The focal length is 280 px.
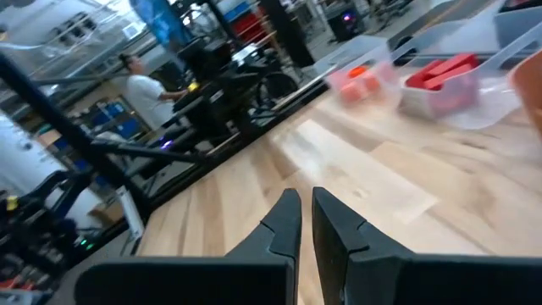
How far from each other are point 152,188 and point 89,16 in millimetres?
4920

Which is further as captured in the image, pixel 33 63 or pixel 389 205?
pixel 33 63

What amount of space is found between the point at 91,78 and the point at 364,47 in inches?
205.05

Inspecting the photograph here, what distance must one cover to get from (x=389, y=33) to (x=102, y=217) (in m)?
5.051

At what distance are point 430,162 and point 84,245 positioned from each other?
2.972ft

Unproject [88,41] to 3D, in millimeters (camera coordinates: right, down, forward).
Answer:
(-3035, -1854, 4413)

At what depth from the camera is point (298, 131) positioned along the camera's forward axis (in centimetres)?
63.8

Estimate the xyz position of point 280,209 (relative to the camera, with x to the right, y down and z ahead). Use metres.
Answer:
(0.002, 0.017, 0.084)

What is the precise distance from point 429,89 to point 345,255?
41.4 centimetres

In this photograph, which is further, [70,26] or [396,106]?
[70,26]

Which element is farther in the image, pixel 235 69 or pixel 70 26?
pixel 70 26

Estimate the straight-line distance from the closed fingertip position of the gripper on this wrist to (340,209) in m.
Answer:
0.027

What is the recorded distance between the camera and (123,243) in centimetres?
69.0

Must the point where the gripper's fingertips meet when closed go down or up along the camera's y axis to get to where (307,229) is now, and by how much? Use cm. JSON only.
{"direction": "down", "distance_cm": 7.8}

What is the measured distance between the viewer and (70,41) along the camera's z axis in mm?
4353

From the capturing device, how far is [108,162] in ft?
2.277

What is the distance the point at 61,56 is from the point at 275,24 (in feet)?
11.473

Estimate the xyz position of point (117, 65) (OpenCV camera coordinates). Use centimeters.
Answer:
(-267.7, -151.7, 461.7)

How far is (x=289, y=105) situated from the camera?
795 millimetres

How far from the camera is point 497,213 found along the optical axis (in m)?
0.238

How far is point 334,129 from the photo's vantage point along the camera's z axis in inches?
21.50

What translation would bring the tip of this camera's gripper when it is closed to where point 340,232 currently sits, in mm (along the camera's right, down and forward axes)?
(6, 1, -39)

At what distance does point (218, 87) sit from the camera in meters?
0.549

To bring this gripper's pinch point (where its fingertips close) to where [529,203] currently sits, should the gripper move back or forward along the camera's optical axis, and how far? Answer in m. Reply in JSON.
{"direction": "forward", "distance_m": 0.121}

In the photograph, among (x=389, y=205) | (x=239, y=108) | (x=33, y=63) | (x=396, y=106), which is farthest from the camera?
(x=33, y=63)

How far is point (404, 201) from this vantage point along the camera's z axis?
1.004 feet

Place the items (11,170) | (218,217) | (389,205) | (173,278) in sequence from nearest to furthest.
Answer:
(173,278) < (389,205) < (218,217) < (11,170)
